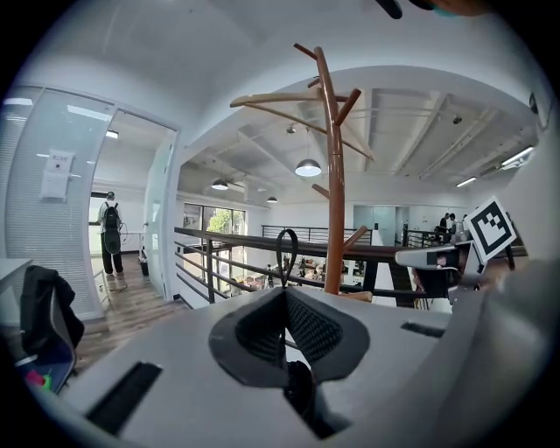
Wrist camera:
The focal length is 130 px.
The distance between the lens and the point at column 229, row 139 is 3.06 m.
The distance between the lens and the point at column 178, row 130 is 1.34 m.
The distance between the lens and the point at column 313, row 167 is 2.36 m.
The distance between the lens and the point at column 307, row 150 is 3.85 m.
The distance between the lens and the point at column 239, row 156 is 3.90 m.
